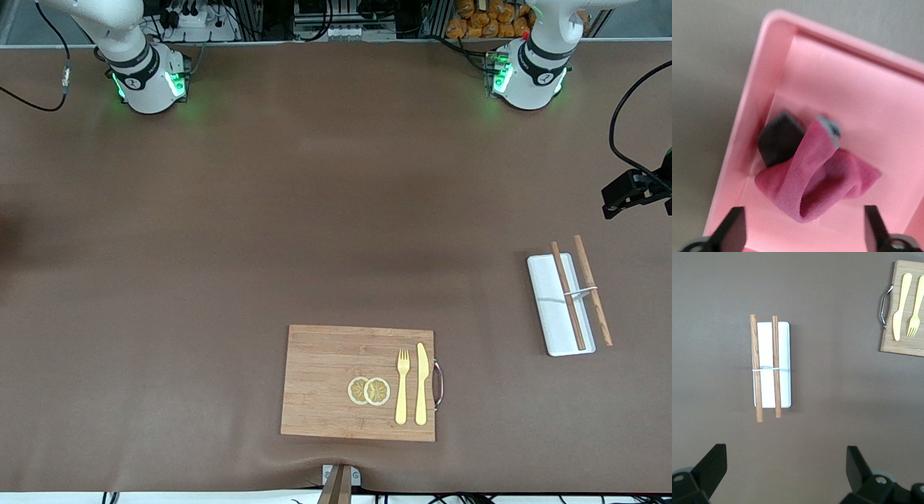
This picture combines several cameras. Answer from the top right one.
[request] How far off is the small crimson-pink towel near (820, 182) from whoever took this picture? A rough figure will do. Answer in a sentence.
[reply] The camera is separated from the small crimson-pink towel near (820, 182) by 29 centimeters.
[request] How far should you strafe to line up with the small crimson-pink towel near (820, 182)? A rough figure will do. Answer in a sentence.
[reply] The off-center distance of the small crimson-pink towel near (820, 182) from the gripper centerline is 1 centimeter to the right.
